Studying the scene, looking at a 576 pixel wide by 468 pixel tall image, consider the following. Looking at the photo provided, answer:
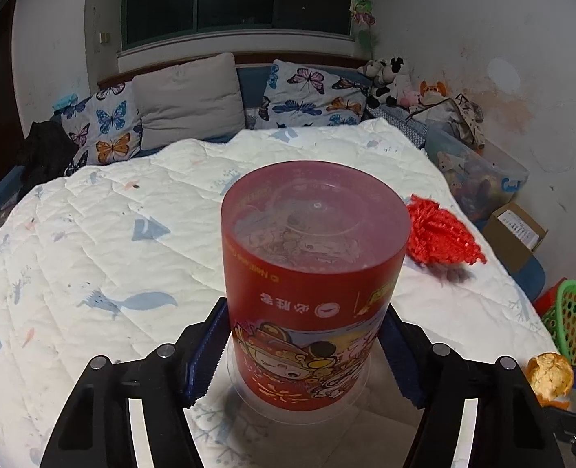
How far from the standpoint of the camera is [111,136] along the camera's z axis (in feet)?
3.502

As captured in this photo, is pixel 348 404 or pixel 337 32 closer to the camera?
pixel 348 404

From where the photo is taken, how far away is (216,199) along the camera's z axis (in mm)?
283

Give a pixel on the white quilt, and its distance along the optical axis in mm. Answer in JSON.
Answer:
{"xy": [98, 245], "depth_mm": 222}

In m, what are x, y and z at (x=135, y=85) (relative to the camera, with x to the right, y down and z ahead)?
(-0.857, -0.820, 1.026)

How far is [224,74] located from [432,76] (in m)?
1.146

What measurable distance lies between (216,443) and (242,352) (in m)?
0.084

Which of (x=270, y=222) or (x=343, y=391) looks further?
(x=343, y=391)

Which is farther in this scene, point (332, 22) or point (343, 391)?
point (332, 22)

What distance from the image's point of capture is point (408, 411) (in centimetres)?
12.1

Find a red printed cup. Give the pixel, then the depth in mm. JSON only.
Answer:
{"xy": [314, 286], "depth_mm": 54}

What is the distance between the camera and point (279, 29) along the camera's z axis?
1578 mm

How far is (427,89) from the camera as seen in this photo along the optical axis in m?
1.038

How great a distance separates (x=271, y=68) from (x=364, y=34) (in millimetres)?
1013

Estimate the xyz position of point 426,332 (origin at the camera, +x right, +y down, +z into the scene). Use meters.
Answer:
(0.108, 0.077, 0.164)

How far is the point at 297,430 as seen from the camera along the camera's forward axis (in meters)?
0.116

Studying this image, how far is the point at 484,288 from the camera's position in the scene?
190mm

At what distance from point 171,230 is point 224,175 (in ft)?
0.370

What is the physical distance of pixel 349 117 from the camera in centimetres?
124.9
